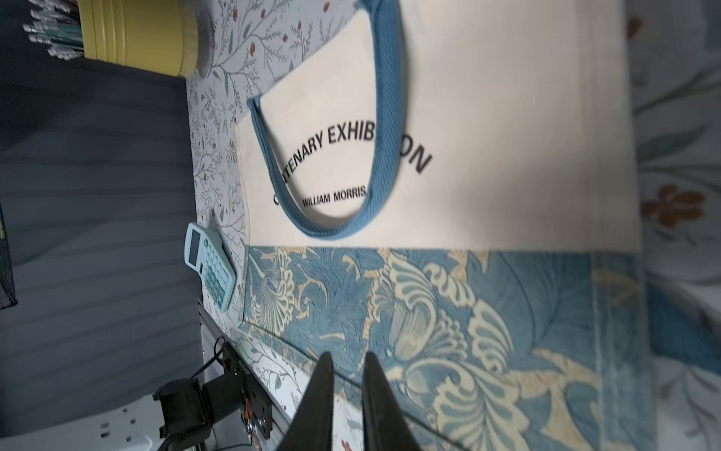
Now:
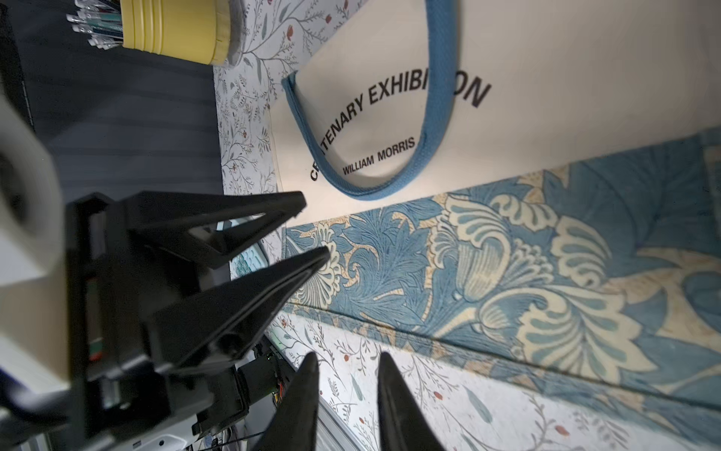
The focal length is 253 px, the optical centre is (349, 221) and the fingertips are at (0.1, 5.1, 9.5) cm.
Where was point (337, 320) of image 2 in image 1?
[286, 351]
